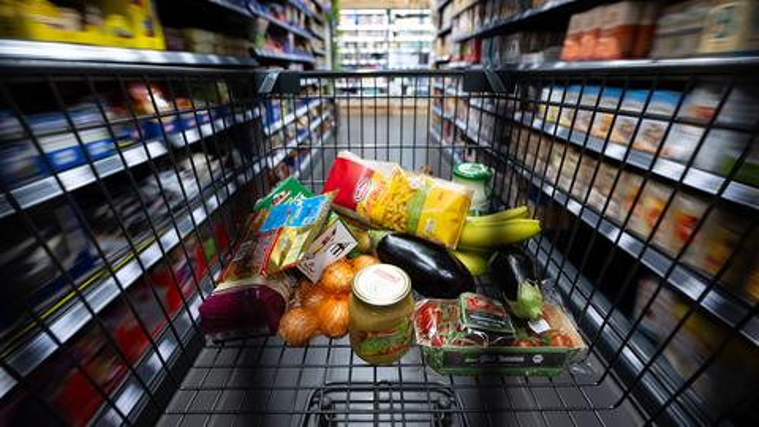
The plastic bag near [400, 198] and the glass jar of pickles near [381, 313]: which is the larger item? Answer in a sentence.
Of the plastic bag near [400, 198] and the glass jar of pickles near [381, 313], the object with the longer maximum extent is the plastic bag.

The jar lid near [381, 285] length? Measure in centimeters. Answer in a sentence.
From one end to the other, the jar lid near [381, 285] is roughly 7.6 cm.

the glass jar of pickles near [381, 313], width
Measure in centimeters. Answer in a sentence.
Width-wise, the glass jar of pickles near [381, 313] comes in at 8.1 cm.

Is the width of the plastic bag near [400, 198] above 20 cm? Reply YES or NO.
NO

teleop here, will the eggplant near [424, 264] fit between the pads at 4.3 cm open? Reply YES or NO.
NO

Can you tell me whether the eggplant near [424, 264] or the jar lid near [381, 285] is closer to the camera? Answer in a sentence.
Between the eggplant near [424, 264] and the jar lid near [381, 285], the one that comes first in depth is the jar lid.

